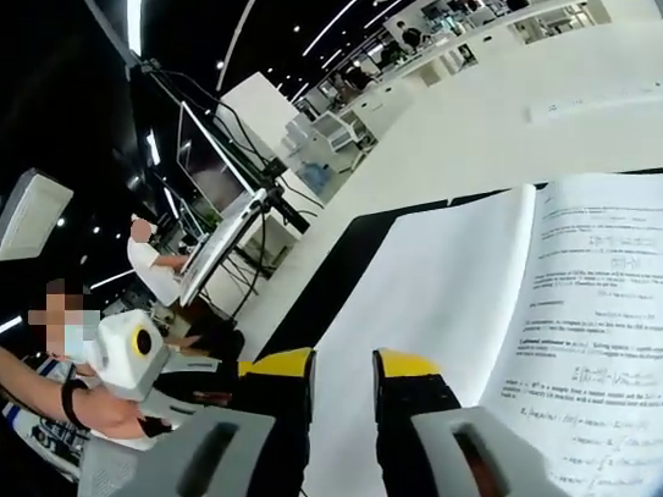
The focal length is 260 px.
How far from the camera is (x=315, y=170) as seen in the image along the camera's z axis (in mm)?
3841

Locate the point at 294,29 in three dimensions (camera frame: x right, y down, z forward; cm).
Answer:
(-69.8, -387.5, 333.4)

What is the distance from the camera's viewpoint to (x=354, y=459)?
5.08 inches

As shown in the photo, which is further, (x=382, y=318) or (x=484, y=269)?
(x=382, y=318)

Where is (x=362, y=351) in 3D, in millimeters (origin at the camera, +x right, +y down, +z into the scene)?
(25, 87, 206)

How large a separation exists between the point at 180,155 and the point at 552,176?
772mm

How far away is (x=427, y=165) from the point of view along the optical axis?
36.5 cm

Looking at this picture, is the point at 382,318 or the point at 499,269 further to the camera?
the point at 382,318

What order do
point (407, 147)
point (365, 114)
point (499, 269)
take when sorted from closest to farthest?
1. point (499, 269)
2. point (407, 147)
3. point (365, 114)

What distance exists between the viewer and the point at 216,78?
10.756 ft

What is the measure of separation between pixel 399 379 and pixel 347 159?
342.4cm

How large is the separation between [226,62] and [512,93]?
4120 mm

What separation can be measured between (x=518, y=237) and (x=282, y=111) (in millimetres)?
4644

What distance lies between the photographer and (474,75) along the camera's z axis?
545 mm

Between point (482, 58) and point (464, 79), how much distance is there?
1.510m

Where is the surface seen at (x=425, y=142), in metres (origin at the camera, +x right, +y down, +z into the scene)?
(0.178, -0.201, 0.437)

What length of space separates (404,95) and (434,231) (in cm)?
236.5

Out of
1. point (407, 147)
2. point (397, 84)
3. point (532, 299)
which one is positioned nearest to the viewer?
point (532, 299)

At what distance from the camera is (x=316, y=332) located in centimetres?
27.6

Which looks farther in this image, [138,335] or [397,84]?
[397,84]

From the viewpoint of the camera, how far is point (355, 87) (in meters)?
4.016

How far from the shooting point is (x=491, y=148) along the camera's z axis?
0.269 meters

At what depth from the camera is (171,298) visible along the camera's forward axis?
72.89 inches
